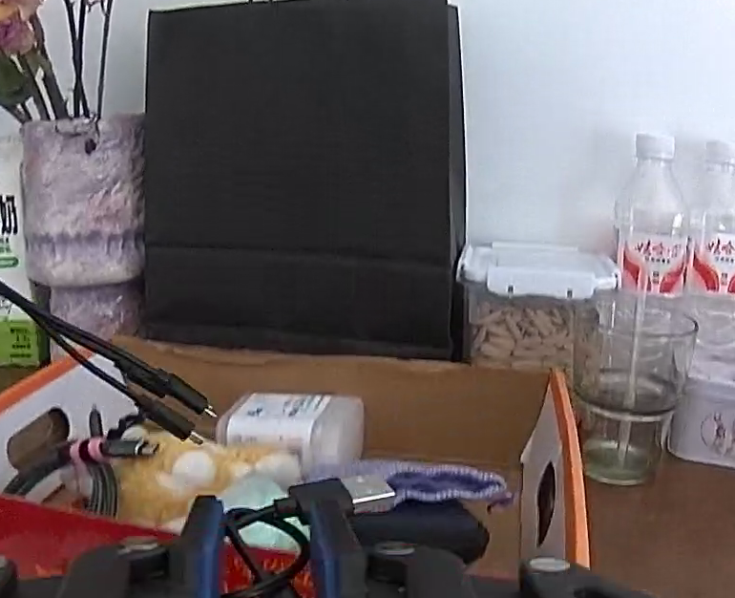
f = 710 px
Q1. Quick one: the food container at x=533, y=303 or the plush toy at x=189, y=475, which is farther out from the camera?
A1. the food container

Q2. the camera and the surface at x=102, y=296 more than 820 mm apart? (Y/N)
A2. N

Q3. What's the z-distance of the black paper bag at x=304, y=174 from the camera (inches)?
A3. 20.6 in

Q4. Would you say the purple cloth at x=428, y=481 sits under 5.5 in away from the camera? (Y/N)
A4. N

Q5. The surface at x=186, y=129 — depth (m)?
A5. 0.537 m

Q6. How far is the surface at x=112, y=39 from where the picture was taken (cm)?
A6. 64.2 cm

